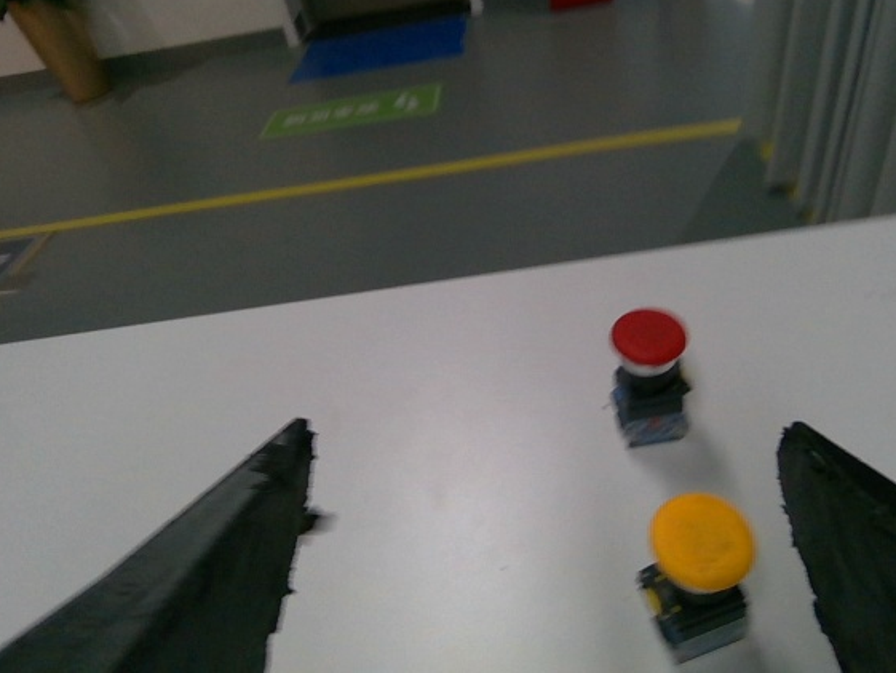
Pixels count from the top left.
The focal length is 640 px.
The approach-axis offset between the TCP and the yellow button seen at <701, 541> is 3.2 in.
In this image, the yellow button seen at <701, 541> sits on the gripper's right.
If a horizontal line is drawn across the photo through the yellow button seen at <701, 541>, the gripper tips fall above it.
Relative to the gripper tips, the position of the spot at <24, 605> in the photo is lower.
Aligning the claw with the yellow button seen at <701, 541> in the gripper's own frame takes 2.9 in to the right and 4.9 in down.
